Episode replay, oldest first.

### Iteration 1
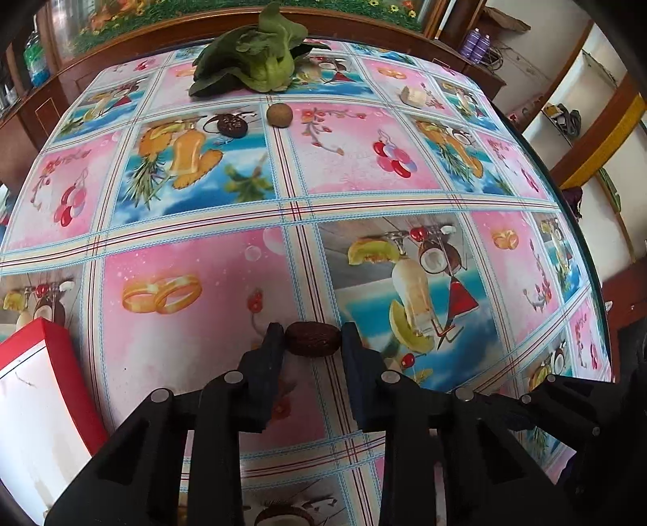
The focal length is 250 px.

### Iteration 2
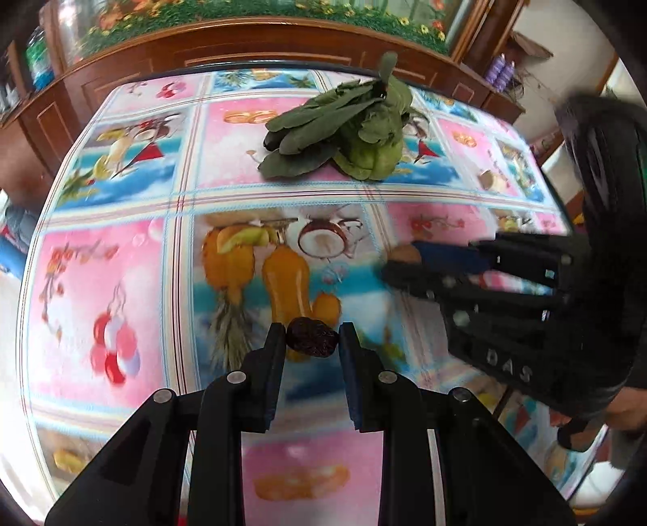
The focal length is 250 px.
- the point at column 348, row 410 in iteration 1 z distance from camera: 0.12 metres.
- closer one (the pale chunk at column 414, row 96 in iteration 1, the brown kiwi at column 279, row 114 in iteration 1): The brown kiwi.
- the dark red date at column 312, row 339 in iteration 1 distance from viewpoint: 0.12 metres.
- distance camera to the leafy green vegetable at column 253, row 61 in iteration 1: 0.17 metres.
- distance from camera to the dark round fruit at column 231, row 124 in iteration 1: 0.17 metres.
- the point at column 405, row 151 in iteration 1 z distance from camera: 0.21 metres.
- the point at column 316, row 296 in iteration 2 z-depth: 0.15 metres.
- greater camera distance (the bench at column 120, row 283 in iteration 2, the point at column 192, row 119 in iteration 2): The point at column 192, row 119 in iteration 2.
